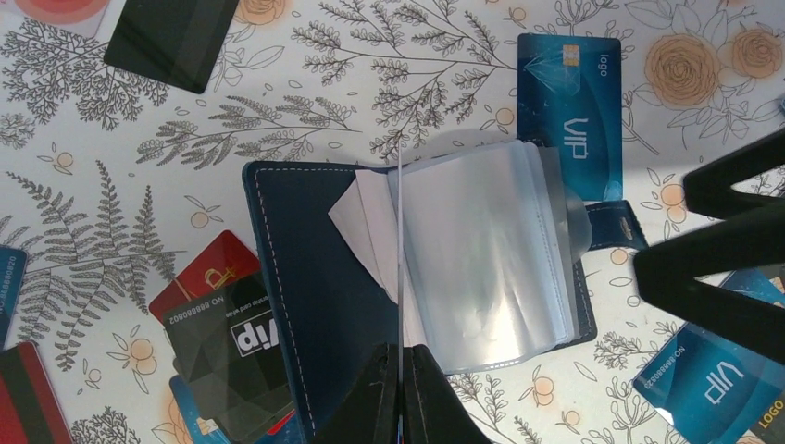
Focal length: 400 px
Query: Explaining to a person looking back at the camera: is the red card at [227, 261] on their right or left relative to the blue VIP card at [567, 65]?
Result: right
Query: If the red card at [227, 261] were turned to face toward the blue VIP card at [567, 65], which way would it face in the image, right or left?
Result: right
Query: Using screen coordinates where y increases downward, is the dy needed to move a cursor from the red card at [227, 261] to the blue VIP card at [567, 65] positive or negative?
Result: negative
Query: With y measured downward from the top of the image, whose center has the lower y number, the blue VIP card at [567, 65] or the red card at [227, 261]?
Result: the blue VIP card
